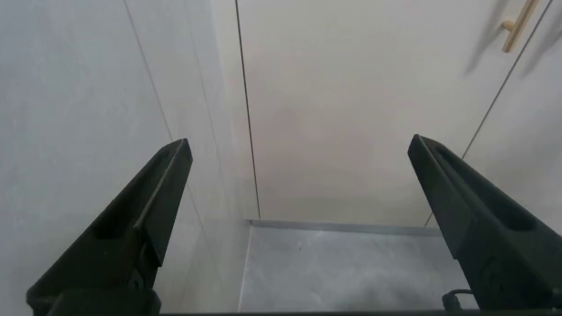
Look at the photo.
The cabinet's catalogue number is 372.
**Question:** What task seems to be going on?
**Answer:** Possibly approaching a cabinet to open it

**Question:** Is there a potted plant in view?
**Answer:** No

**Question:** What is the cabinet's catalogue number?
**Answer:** 372

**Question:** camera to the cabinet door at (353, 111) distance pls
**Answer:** ~47.9cm

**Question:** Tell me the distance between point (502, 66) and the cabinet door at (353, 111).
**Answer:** ~21.4cm

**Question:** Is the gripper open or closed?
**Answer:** Open

